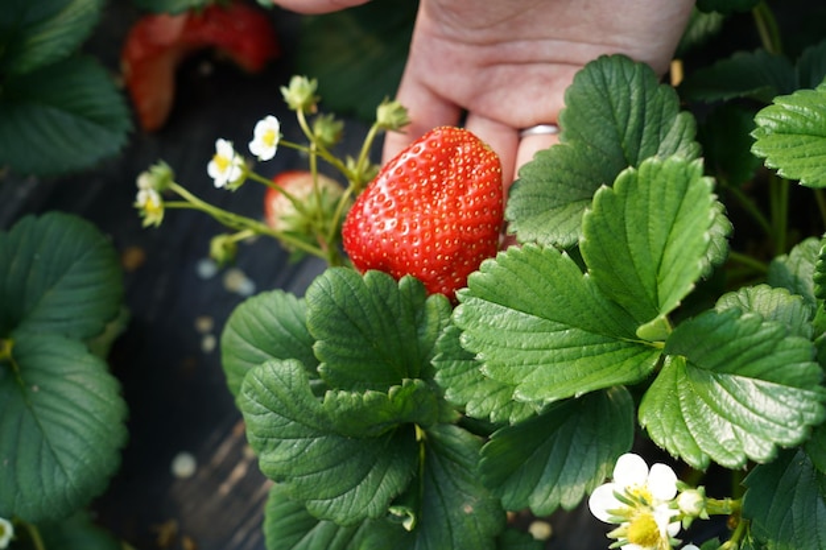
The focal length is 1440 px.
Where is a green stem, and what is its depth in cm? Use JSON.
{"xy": [239, 220], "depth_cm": 47.9}
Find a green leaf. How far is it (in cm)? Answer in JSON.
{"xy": [549, 327], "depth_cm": 37.2}
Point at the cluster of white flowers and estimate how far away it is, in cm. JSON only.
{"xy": [217, 169], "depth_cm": 47.1}
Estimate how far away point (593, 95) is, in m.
0.417
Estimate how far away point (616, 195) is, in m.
0.361
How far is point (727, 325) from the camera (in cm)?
34.8
